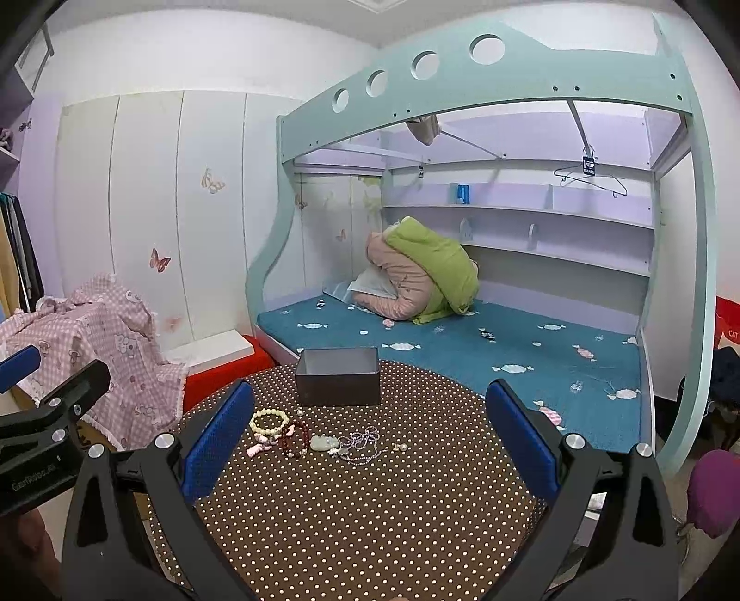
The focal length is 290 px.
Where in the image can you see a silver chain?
[363, 443]

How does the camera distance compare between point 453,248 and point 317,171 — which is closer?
point 453,248

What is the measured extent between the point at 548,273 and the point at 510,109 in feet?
3.383

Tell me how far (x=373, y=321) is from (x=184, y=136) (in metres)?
1.503

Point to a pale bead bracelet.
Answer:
(269, 422)

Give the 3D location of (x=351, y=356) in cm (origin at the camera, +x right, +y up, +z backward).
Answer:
(-3.3, -10.0, -51.3)

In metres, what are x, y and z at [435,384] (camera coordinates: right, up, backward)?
(0.126, -0.160, -0.521)

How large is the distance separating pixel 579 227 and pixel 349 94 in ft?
4.356

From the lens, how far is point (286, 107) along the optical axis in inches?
57.45

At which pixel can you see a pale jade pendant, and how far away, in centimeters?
(325, 443), 37.9 centimeters

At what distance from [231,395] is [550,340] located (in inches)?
57.82

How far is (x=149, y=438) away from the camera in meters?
0.653

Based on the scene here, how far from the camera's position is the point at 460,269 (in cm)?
150.3

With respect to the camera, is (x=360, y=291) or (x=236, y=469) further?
(x=360, y=291)

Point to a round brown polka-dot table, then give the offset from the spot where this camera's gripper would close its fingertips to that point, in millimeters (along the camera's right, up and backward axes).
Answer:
(370,509), offset (0, -210, -144)

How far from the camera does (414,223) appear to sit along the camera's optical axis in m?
1.596

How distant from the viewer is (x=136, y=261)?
1102mm

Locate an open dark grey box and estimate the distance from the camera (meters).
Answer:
[338,382], 0.456 meters

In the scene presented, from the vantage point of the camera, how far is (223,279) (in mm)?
1483

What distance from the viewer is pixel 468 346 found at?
48.45 inches

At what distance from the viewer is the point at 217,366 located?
124.3 centimetres

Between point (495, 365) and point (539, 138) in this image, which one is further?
point (539, 138)

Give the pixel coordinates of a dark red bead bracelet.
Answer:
[296,439]
